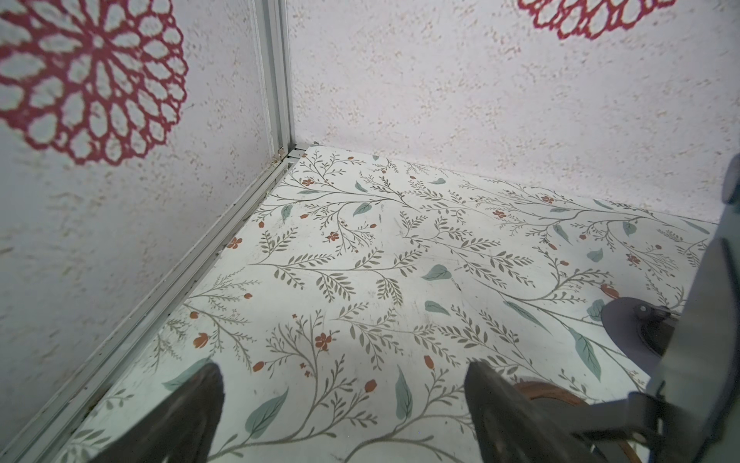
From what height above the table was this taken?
It's 207mm up.
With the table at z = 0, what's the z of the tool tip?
The drop is 106mm.
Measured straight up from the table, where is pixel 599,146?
Its height is 54mm.
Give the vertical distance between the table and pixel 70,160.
Its height is 99mm.
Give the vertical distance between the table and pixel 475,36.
Its height is 159mm.
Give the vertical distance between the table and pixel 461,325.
It's 0mm up.
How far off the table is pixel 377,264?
Its height is 0mm.
